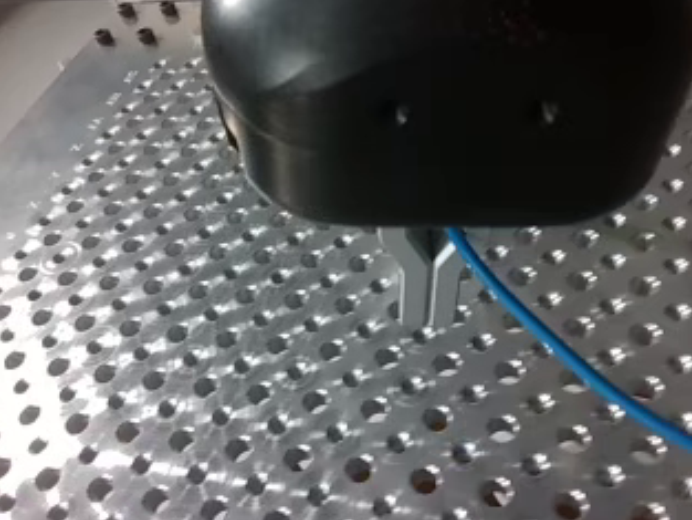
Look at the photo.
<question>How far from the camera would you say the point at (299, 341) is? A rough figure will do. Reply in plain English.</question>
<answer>Along the camera's viewing axis, the point at (299, 341) is 24 centimetres out.</answer>
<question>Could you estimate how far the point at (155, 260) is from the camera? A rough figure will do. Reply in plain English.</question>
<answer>The point at (155, 260) sits 28 centimetres from the camera.</answer>
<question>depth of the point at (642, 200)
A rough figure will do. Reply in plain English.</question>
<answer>In this image, the depth of the point at (642, 200) is roughly 25 centimetres.</answer>
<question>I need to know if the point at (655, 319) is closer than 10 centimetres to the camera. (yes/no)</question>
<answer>no</answer>
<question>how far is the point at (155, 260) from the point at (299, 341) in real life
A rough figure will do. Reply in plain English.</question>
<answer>The point at (299, 341) and the point at (155, 260) are 8 centimetres apart.</answer>
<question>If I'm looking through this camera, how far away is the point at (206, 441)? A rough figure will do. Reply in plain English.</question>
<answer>The distance from the camera to the point at (206, 441) is 22 centimetres.</answer>
